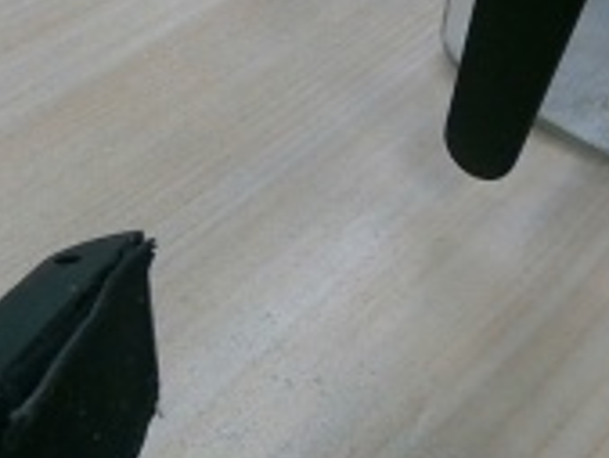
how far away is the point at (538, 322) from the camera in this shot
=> Estimated at 15.3 centimetres.
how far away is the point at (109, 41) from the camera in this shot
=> Estimated at 19.9 centimetres.
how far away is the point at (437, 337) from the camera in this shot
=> Estimated at 15.2 centimetres.
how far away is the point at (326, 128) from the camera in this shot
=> Estimated at 18.3 centimetres.
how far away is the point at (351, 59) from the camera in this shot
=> Estimated at 19.6 centimetres.
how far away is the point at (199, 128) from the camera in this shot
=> Estimated at 18.3 centimetres.
